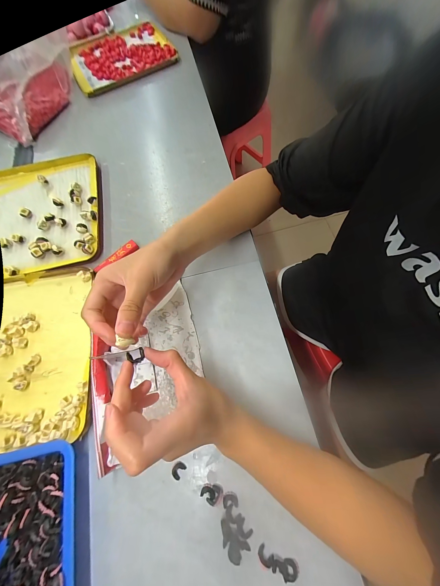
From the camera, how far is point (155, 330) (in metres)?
0.31

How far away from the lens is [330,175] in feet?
0.88

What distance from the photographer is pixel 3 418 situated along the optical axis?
0.27 meters

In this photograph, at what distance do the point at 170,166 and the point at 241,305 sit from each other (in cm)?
30.1

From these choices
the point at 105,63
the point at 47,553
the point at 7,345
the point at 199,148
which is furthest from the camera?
the point at 105,63

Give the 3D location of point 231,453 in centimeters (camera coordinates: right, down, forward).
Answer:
(1.1, 15.9, 21.4)

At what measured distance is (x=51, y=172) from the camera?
0.42 metres

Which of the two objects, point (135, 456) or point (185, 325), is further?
point (185, 325)

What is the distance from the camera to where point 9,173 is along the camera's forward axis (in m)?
0.42

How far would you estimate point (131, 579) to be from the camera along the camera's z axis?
0.22 m

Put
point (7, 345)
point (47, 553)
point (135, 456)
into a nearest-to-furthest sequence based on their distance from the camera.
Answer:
point (135, 456), point (47, 553), point (7, 345)

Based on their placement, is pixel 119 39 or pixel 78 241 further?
pixel 119 39

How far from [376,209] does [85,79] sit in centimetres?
70.2

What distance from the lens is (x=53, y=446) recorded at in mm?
249

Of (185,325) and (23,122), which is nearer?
(185,325)

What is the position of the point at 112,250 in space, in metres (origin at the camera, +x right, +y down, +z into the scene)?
(-0.177, -0.071, 0.360)

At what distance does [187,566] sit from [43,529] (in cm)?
15.4

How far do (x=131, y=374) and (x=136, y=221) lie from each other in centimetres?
27.5

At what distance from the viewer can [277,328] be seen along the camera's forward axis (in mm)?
298

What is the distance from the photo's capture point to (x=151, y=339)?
0.30 m

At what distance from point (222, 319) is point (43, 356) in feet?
0.85

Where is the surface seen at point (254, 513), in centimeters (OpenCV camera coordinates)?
(3.7, 23.8, 23.4)

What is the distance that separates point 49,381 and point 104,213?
277 millimetres
